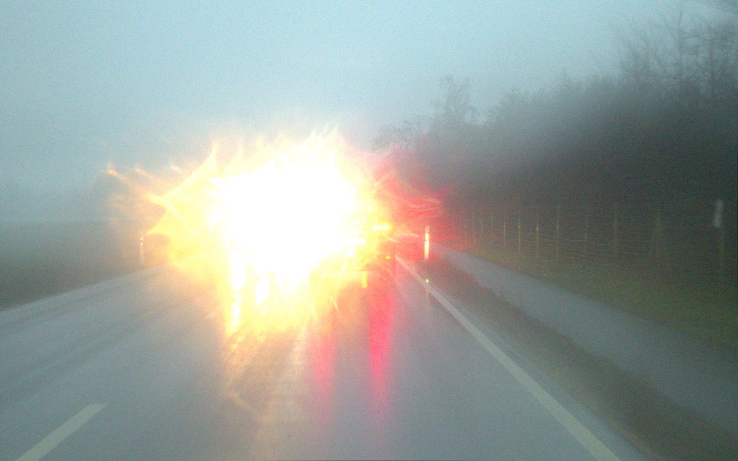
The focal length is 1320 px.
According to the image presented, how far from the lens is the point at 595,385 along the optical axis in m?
11.6

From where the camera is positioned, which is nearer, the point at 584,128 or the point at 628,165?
the point at 628,165

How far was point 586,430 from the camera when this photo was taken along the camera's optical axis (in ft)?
29.4

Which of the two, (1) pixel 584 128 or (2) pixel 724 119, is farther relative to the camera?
(1) pixel 584 128

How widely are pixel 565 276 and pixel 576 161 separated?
1373cm

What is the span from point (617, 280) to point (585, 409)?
18.9 meters

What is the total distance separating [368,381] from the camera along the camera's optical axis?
25.3 meters

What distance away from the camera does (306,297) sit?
2539 centimetres

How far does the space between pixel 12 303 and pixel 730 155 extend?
531 inches

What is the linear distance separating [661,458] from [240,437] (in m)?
2.75

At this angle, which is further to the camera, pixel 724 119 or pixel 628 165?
pixel 628 165

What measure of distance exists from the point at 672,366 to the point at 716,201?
1095 cm

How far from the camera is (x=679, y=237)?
28609 millimetres

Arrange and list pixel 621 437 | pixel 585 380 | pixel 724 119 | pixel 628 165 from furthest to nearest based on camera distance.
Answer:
pixel 628 165 > pixel 724 119 > pixel 585 380 > pixel 621 437

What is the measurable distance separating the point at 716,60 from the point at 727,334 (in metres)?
24.1

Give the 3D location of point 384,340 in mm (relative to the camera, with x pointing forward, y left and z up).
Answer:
(25492, -341, -2206)

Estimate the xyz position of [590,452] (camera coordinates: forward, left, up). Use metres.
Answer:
(8.40, -1.43, -1.43)

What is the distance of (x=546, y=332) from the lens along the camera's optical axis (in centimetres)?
1619

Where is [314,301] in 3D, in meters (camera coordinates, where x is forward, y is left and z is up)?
(25.38, 0.99, -1.45)

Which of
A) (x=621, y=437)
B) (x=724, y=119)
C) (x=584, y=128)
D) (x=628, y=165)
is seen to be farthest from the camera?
(x=584, y=128)

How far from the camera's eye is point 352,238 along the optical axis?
83.1 feet

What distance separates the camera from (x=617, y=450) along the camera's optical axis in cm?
826

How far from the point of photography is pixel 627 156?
39.8 meters
